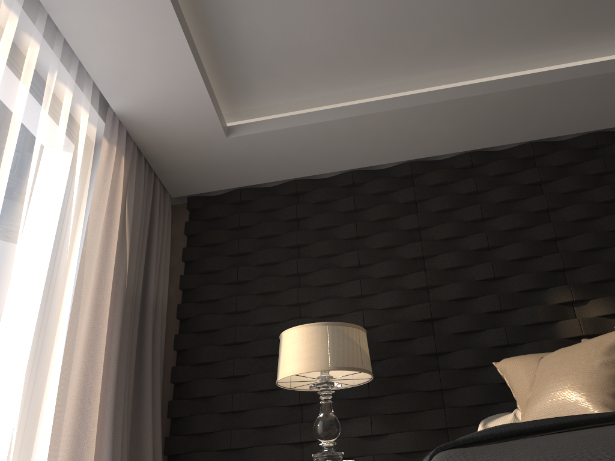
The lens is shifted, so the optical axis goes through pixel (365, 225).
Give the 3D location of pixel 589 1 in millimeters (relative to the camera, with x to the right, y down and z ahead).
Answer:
(1153, -1152, 2719)

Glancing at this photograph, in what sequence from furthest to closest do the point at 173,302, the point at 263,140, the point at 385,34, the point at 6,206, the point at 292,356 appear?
the point at 173,302 > the point at 263,140 > the point at 385,34 > the point at 292,356 > the point at 6,206

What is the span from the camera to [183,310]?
3367mm

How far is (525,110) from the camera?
3.18 meters

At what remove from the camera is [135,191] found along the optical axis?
3.15 metres

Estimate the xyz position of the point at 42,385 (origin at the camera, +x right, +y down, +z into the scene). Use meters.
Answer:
(-1.32, 0.65, 2.16)

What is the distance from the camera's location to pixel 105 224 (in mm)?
2768

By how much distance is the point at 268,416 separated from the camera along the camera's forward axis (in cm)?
297

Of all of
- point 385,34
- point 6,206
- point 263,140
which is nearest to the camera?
point 6,206

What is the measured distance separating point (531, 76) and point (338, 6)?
1.18 metres

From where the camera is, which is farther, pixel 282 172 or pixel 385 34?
pixel 282 172

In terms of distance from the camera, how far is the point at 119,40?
2.49 metres

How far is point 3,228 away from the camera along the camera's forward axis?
2.01 metres

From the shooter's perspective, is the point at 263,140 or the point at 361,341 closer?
the point at 361,341

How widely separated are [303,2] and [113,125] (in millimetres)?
1282

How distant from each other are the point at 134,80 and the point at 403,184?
1.72 metres

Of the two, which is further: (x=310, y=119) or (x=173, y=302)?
(x=173, y=302)

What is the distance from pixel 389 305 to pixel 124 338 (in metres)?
1.46

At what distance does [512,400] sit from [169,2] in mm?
2579

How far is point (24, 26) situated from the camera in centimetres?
221

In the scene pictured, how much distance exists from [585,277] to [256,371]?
1.99 m

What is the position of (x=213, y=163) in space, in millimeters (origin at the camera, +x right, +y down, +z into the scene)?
(-988, -401, 3432)

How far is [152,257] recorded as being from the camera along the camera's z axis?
325 cm
